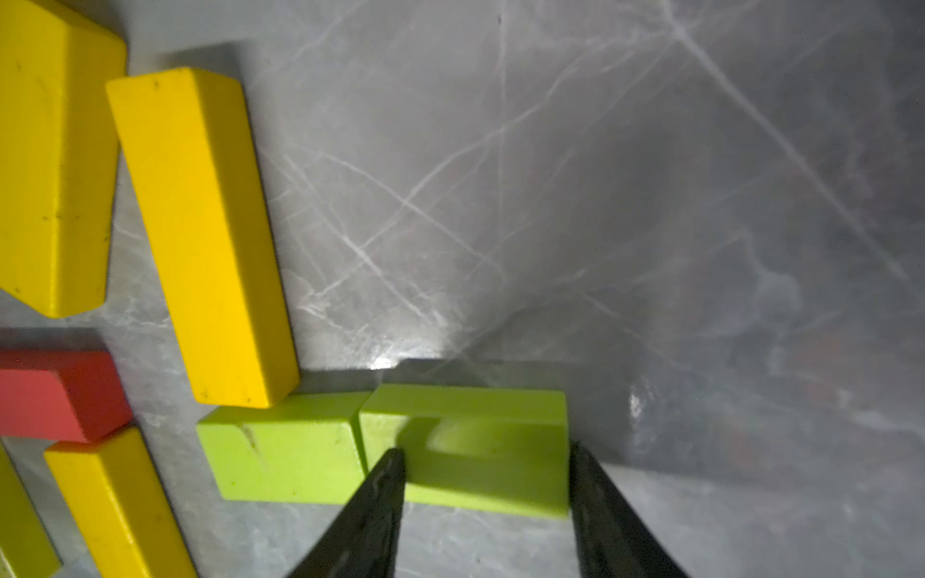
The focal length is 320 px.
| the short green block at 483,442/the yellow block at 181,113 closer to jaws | short green block |
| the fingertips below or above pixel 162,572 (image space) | above |
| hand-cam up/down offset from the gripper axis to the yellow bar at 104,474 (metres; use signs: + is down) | 0.031 |
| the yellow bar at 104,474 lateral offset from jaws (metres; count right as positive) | -0.145 |
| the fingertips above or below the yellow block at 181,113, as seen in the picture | below |
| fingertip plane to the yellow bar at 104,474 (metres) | 0.018 |
